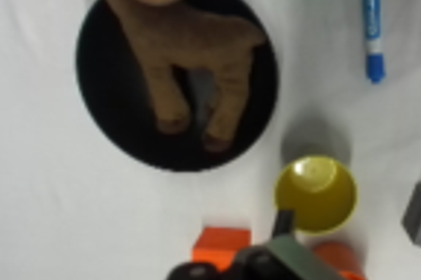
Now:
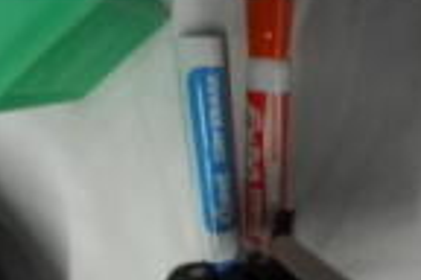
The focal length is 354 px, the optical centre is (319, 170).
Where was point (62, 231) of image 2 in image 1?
[281, 47]
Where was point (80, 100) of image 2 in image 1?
out of view
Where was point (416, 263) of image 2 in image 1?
out of view
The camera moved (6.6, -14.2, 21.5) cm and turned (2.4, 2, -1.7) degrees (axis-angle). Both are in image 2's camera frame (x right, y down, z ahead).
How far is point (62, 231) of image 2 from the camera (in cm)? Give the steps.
In image 1: (281, 47)
Lens distortion: small
Corrected for the turn = (281, 47) rotated by (-2.4, -2, 1.7) degrees = (272, 62)
Disparity in x = 272 - 62 = 210 px
Pixels from centre = 272 - 319 = -47 px
Depth = (focal length * move right - pixels from centre * move ahead) / disparity = (354 * 6.6 - (-47) * 21.5) / 210 = (2336.4 - (-1010.5)) / 210 = 3346.9 / 210 = 15.9 cm
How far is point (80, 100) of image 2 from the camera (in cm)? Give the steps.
In image 1: out of view, so can't triangulate
Estimated depth: about 14.5 cm
